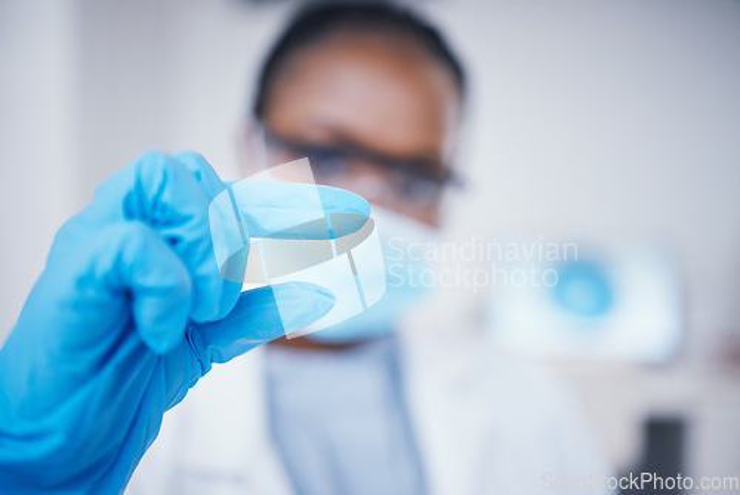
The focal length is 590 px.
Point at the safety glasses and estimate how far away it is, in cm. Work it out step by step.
Location: (352, 156)
Edge pixels: (265, 143), (461, 185)
Apparent size = √((461 − 265)² + (185 − 143)²) = 200 px
Actual size ≈ 17.0 cm
Distance = focal length × actual size / apparent size = 590 × 17.0 / 200 = 50.1 cm
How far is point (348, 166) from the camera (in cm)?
48.4
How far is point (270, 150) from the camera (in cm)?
49.0
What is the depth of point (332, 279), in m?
0.283
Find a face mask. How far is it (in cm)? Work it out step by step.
Location: (397, 276)
Edge pixels: (357, 341), (419, 223)
Apparent size = √((419 − 357)² + (341 − 223)²) = 133 px
Actual size ≈ 8.3 cm
Distance = focal length × actual size / apparent size = 590 × 8.3 / 133 = 36.8 cm
